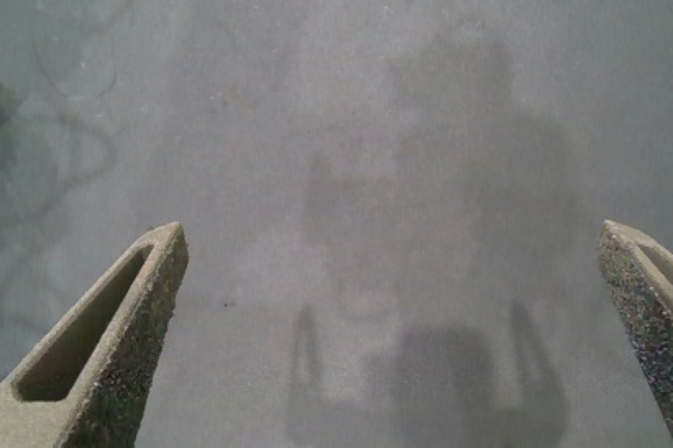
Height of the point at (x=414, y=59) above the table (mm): 0
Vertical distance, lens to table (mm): 266
